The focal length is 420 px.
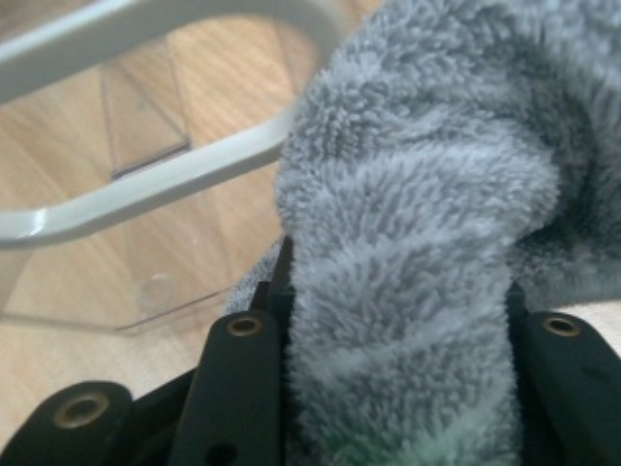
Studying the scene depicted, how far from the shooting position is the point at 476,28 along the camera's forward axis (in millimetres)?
69

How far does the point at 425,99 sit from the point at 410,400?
0.164 feet

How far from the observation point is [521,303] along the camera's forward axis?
0.075m

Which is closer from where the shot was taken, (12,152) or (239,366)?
(239,366)

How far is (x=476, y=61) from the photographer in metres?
0.070

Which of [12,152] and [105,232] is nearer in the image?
[105,232]

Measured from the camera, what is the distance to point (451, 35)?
2.76 inches

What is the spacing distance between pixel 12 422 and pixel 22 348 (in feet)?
0.099

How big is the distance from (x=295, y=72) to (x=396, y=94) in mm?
147

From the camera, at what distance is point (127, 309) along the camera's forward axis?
0.618 feet

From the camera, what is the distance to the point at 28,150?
232mm

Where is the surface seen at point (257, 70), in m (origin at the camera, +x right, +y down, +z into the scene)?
(-0.026, -0.081, 0.213)

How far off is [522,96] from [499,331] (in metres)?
0.040

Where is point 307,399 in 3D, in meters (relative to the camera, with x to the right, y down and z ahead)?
(0.000, 0.027, 0.068)

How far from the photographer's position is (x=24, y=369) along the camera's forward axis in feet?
0.628

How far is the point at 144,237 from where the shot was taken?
19.8 centimetres

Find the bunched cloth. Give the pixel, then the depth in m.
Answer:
(513, 117), 0.071 m
